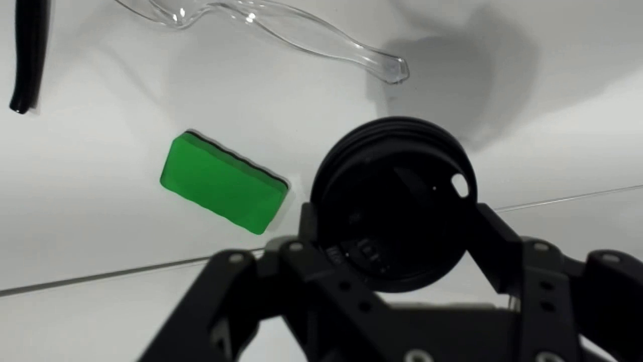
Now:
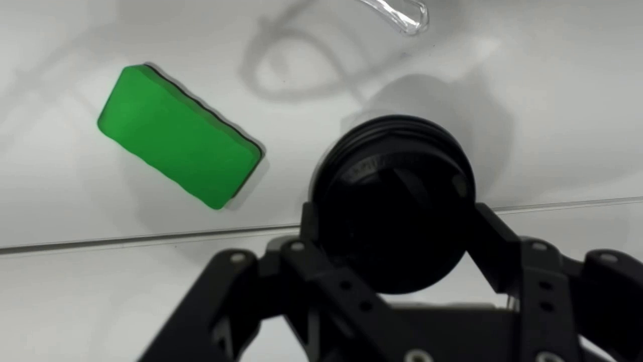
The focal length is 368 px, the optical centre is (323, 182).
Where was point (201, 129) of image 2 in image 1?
[237, 177]
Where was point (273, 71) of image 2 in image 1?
[286, 123]
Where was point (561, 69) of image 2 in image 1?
[529, 91]
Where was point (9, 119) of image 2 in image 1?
[94, 182]
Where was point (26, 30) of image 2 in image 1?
[97, 117]
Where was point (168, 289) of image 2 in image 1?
hidden
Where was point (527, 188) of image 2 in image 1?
[515, 190]
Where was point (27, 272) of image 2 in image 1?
[123, 292]
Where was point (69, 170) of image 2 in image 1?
[143, 214]
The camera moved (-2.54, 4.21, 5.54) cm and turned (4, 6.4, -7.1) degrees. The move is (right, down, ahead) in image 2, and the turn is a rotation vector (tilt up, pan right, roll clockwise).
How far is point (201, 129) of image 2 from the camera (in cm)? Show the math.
Same point in image 1: (237, 177)
Lens distortion: small
Corrected for the turn = (237, 177) rotated by (-4, -6.4, 7.1) degrees = (192, 189)
Disparity in y = 189 - 129 = 60 px
Pixels from centre = 189 - 182 = 7 px
Depth = (focal length · move down - pixels from centre · move ahead) / disparity = (368 · 4.21 - 7 · 5.54) / 60 = (1549.28 - 38.78) / 60 = 1510.5 / 60 = 25.2 cm
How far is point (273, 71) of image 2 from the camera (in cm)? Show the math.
Same point in image 1: (286, 123)
Lens distortion: small
Corrected for the turn = (286, 123) rotated by (-4, -6.4, 7.1) degrees = (251, 142)
Disparity in y = 142 - 71 = 71 px
Pixels from centre = 142 - 182 = -40 px
Depth = (focal length · move down - pixels from centre · move ahead) / disparity = (368 · 4.21 - (-40) · 5.54) / 71 = (1549.28 - (-221.6)) / 71 = 1770.88 / 71 = 24.9 cm
